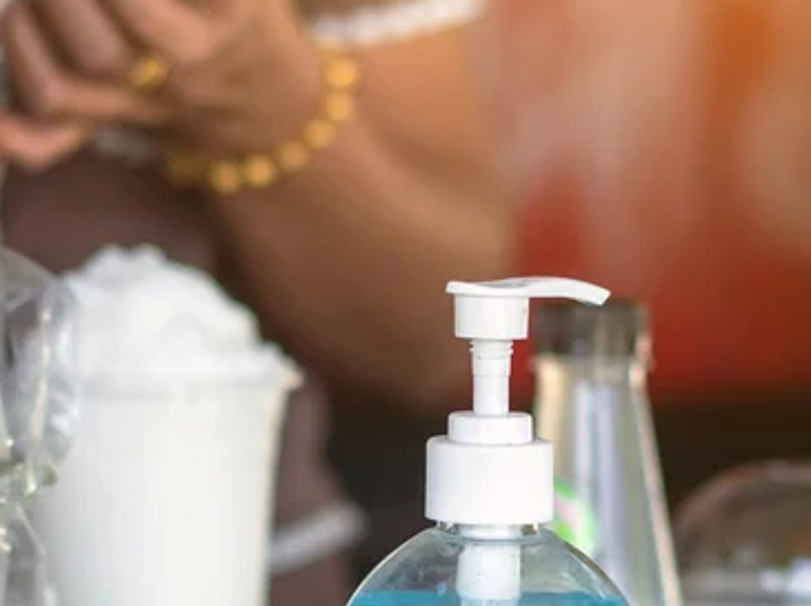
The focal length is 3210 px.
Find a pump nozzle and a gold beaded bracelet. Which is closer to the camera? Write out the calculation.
Pump nozzle: pixel (489, 431), depth ≈ 76.5 cm
Gold beaded bracelet: pixel (281, 156), depth ≈ 113.9 cm
Compare the depths: 76.5 < 113.9
Closer: pump nozzle
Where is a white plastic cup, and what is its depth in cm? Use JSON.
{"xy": [167, 593], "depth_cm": 91.3}
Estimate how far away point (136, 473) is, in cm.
90.7
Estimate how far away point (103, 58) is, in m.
1.069
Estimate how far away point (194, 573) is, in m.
0.916
